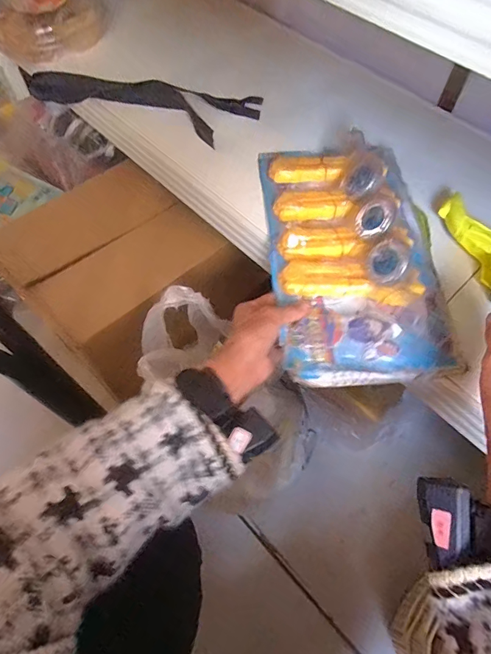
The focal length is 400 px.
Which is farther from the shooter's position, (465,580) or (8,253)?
(8,253)

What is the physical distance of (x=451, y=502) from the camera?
0.935 ft

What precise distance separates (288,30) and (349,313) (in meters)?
0.47

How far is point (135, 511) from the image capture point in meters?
0.29

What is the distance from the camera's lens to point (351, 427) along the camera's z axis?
623 millimetres

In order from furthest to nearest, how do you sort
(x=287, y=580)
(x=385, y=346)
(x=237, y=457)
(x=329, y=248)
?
(x=287, y=580), (x=329, y=248), (x=385, y=346), (x=237, y=457)

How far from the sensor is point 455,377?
1.286 feet

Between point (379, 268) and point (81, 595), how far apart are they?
38.6cm

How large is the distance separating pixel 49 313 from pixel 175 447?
1.044 ft

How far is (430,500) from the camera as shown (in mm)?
291

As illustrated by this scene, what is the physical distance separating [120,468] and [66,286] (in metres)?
0.35

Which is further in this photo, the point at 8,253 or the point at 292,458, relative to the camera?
the point at 292,458

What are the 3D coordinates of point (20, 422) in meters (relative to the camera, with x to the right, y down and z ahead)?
(-0.413, 0.175, 0.735)

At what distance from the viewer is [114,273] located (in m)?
0.60

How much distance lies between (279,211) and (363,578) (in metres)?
0.56

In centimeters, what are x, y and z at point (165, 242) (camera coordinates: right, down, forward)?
(-13.4, -14.2, 67.2)

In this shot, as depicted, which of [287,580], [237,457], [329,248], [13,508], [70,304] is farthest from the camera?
[287,580]

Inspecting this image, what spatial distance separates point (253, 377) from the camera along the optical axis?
14.62 inches

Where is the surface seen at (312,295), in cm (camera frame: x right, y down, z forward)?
(7.2, -3.3, 42.8)

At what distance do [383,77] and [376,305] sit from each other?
418 mm

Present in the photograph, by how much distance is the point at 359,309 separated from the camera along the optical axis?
1.412ft

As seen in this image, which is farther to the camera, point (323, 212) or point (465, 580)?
point (323, 212)

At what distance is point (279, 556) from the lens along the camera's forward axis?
2.059 feet
